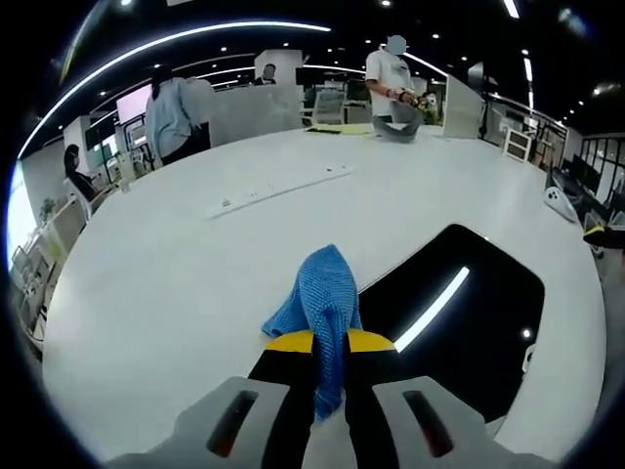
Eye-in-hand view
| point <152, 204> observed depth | 32.8 centimetres |
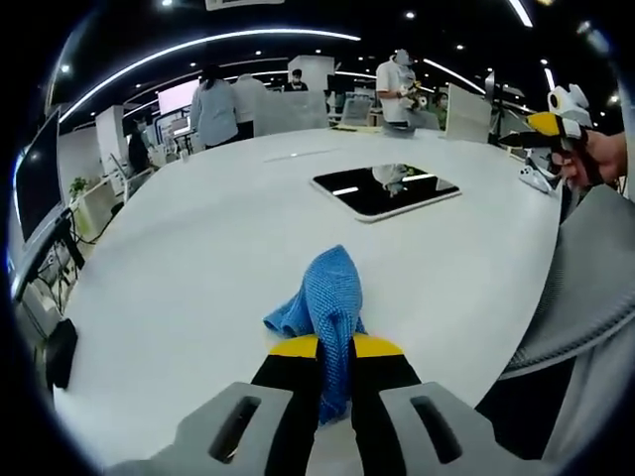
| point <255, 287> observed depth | 16.8 centimetres |
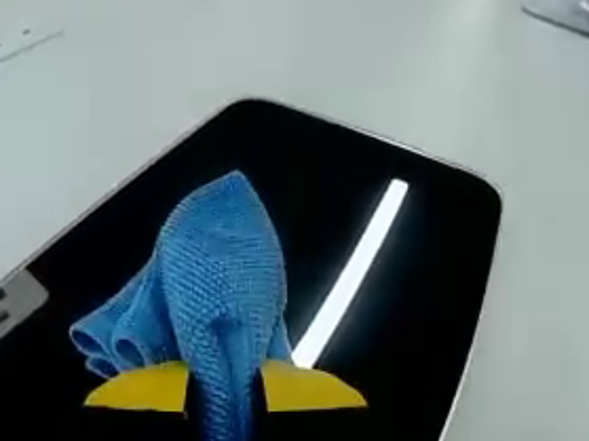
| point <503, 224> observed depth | 20.6 centimetres |
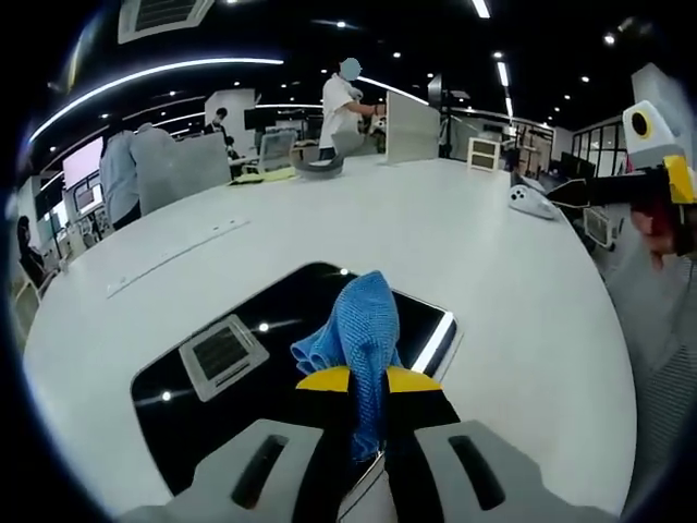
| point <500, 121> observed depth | 446.2 centimetres |
